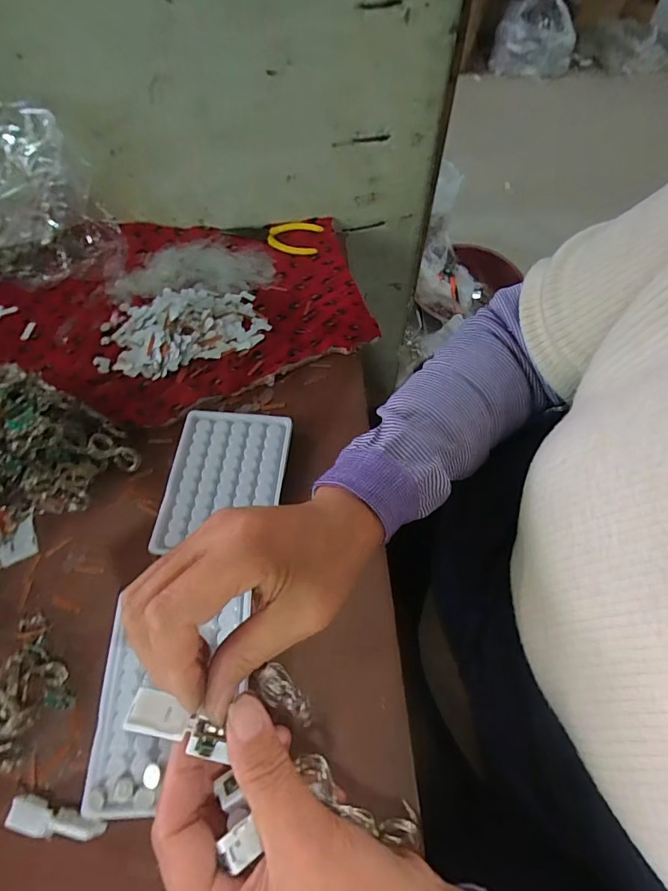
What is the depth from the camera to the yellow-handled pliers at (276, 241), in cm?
53.3
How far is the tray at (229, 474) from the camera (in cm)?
37.4
